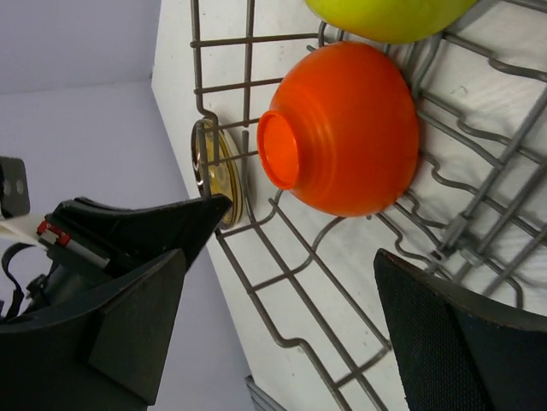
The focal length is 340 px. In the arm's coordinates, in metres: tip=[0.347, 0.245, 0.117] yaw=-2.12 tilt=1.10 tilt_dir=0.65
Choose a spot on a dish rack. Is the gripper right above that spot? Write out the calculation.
Dish rack: at (453, 237)
Spot straight below the gripper: (438, 196)
Error right in the image ≈ 0.019 m
Error up in the image ≈ -0.015 m
Image right, in the arm's axes = (cos(yaw), sin(yaw)) = (cos(-2.12), sin(-2.12)) = (-0.522, -0.853)
Image up, in the arm's axes = (-sin(yaw), cos(yaw)) = (0.853, -0.522)
Move = error right · image right + error up · image up = 0.019 · (-0.522, -0.853) + (-0.015) · (0.853, -0.522) = (-0.023, -0.008) m
Goal = tip + move = (0.347, 0.245) + (-0.023, -0.008) = (0.324, 0.237) m
Length of the move = √((-0.023)² + (-0.008)²) = 0.024 m
Lined up (within 0.02 m)? 0.024 ≥ 0.02, so no
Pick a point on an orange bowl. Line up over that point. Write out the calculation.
Orange bowl: at (337, 139)
Spot straight below the gripper: (438, 196)
Error right in the image ≈ -0.029 m
Error up in the image ≈ 0.034 m
Image right, in the arm's axes = (cos(yaw), sin(yaw)) = (cos(-2.12), sin(-2.12)) = (-0.522, -0.853)
Image up, in the arm's axes = (-sin(yaw), cos(yaw)) = (0.853, -0.522)
Move = error right · image right + error up · image up = -0.029 · (-0.522, -0.853) + 0.034 · (0.853, -0.522) = (0.044, 0.007) m
Goal = tip + move = (0.347, 0.245) + (0.044, 0.007) = (0.391, 0.252) m
Length of the move = √(0.044² + 0.007²) = 0.045 m
Lined up before moving (within 0.02 m)? 0.045 ≥ 0.02, so no
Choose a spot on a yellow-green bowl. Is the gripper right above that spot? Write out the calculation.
Yellow-green bowl: at (394, 21)
Spot straight below the gripper: (438, 196)
Error right in the image ≈ -0.016 m
Error up in the image ≈ 0.087 m
Image right, in the arm's axes = (cos(yaw), sin(yaw)) = (cos(-2.12), sin(-2.12)) = (-0.522, -0.853)
Image up, in the arm's axes = (-sin(yaw), cos(yaw)) = (0.853, -0.522)
Move = error right · image right + error up · image up = -0.016 · (-0.522, -0.853) + 0.087 · (0.853, -0.522) = (0.083, -0.032) m
Goal = tip + move = (0.347, 0.245) + (0.083, -0.032) = (0.430, 0.213) m
Length of the move = √(0.083² + (-0.032)²) = 0.089 m
Lined up (within 0.02 m)? 0.089 ≥ 0.02, so no
